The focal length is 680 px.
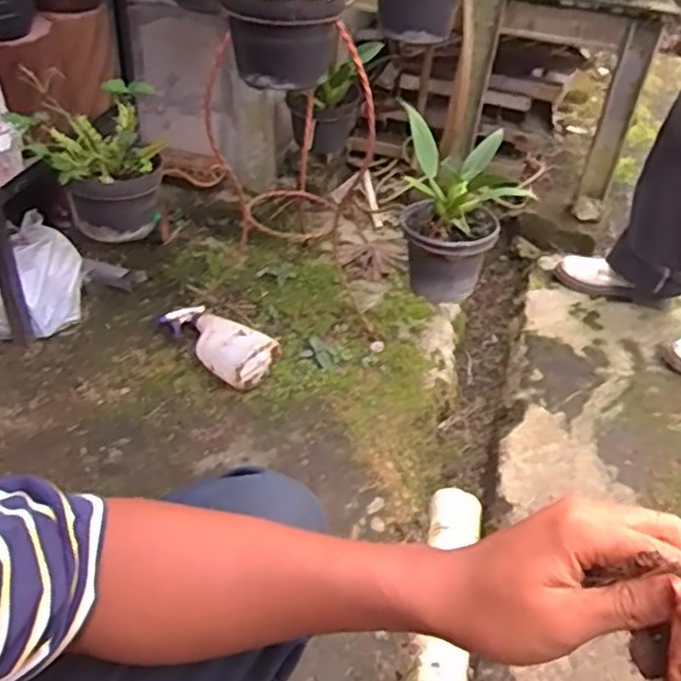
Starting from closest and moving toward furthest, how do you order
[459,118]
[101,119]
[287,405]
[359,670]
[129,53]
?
1. [359,670]
2. [287,405]
3. [101,119]
4. [129,53]
5. [459,118]

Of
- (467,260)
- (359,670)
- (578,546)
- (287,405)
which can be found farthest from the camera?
(287,405)

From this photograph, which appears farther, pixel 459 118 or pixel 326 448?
pixel 459 118

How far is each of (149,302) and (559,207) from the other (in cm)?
106.0

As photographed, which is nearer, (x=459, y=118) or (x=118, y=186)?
(x=118, y=186)

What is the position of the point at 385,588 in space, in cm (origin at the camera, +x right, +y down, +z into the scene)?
(2.4, 13.2, 36.4)

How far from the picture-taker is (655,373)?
1.393 m

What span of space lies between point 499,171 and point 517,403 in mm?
775

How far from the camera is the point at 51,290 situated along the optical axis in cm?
130.9

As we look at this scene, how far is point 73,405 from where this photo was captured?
1.217 metres

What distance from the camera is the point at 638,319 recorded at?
1.544 m

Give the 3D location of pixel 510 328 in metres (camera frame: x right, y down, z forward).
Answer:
(0.403, -0.027, 1.627)

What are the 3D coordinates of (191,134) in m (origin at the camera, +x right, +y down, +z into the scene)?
(-0.353, -0.488, 1.625)

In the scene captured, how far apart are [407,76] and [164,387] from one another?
3.793 feet

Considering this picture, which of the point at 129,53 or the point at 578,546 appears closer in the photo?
the point at 578,546

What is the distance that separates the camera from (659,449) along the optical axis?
48.45 inches

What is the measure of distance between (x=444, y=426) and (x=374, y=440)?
0.762 feet

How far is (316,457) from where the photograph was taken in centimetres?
117.6

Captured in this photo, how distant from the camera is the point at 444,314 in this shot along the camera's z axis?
5.075ft

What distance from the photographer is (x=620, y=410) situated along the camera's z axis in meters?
1.300

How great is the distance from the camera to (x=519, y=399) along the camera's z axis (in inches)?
52.74

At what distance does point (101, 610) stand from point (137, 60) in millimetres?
1453

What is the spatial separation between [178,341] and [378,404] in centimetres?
41.6
